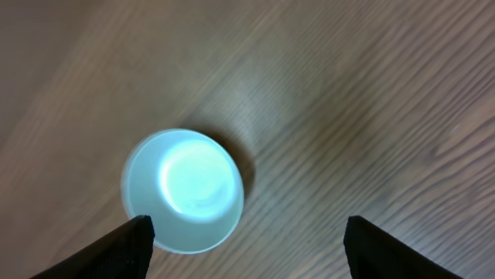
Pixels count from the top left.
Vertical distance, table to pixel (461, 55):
0 mm.
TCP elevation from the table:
178 mm.
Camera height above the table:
268 mm.
